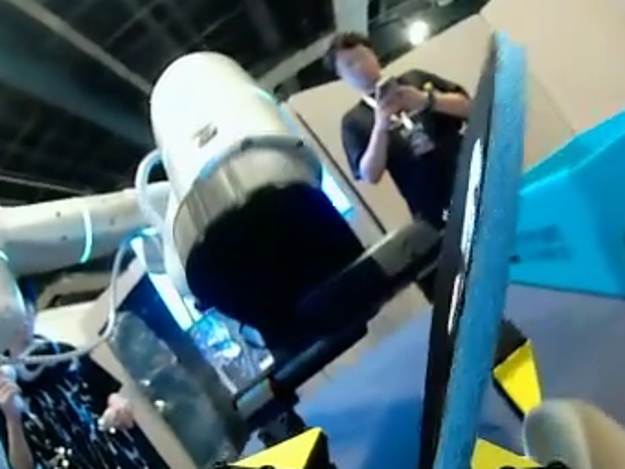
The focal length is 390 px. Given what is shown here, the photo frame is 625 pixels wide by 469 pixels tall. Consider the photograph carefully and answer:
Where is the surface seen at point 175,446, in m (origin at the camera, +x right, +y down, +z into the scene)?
(-1.011, 1.382, 2.267)

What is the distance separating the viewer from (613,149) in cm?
27.6

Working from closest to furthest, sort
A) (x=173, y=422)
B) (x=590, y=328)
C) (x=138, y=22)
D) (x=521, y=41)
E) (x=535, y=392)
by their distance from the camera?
(x=535, y=392)
(x=590, y=328)
(x=521, y=41)
(x=173, y=422)
(x=138, y=22)

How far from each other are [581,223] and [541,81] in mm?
2369

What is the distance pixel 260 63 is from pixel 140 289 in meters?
3.961

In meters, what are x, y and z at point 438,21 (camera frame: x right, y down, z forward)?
(1.718, -3.337, 5.074)

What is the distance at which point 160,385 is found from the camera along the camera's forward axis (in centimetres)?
232.5

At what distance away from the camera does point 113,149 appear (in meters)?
5.006

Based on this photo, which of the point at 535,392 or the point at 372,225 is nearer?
the point at 535,392

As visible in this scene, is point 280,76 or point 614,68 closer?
point 614,68

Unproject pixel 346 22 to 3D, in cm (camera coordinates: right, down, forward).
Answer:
(34.4, -307.6, 501.9)

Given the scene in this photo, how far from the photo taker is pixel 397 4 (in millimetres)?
5011

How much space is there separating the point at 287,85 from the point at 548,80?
4.142 metres

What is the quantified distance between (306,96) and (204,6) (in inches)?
117.21

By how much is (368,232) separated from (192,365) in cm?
142.2

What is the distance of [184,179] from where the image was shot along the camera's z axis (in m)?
0.229

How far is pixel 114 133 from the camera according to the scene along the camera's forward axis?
4.772 meters

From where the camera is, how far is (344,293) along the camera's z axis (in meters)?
0.173

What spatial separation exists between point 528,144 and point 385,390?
6.713 feet

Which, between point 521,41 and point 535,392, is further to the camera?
point 521,41

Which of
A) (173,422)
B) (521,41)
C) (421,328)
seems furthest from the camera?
(173,422)

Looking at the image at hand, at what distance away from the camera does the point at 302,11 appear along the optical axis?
469.6 cm

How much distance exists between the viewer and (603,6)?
139.4 cm
